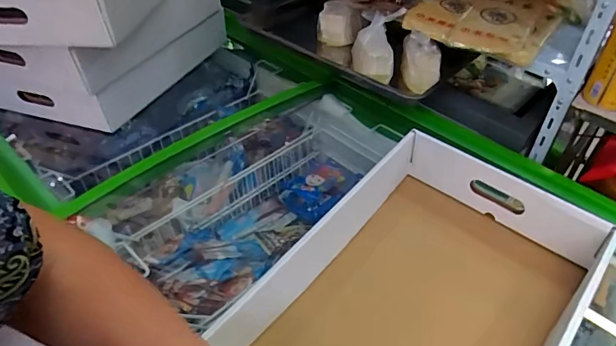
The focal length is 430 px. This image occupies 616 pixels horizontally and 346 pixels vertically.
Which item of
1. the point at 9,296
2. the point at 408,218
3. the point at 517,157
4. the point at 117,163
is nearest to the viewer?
the point at 9,296

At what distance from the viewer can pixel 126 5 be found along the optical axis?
0.899 metres

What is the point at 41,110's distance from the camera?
101.3cm

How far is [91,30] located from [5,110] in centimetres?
45.4

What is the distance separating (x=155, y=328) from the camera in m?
0.415

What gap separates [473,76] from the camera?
5.109 ft

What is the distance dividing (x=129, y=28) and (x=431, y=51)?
64.4 cm

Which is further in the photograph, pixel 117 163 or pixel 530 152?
pixel 117 163

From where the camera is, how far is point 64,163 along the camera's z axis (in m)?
1.126

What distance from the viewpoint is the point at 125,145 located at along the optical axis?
1.182 meters

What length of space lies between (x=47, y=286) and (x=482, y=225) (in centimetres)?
59.1

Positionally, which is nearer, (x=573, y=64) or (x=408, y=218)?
(x=408, y=218)

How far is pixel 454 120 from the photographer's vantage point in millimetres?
982

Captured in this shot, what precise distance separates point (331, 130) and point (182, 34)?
43.2 centimetres

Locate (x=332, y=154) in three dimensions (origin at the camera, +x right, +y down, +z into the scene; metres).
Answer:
(0.077, -0.054, 1.219)

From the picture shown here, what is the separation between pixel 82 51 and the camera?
823mm

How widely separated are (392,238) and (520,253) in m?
0.201

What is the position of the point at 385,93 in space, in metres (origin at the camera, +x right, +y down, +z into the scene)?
(0.187, -0.187, 0.993)

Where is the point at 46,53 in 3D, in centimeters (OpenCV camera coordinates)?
(-45.7, -21.3, 82.8)

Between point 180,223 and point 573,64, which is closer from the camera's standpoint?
point 573,64

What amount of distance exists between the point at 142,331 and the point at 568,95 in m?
0.849

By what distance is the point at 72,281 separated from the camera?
1.260ft

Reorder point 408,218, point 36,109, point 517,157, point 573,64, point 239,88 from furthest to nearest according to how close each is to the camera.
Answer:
point 239,88 > point 36,109 > point 517,157 > point 573,64 > point 408,218
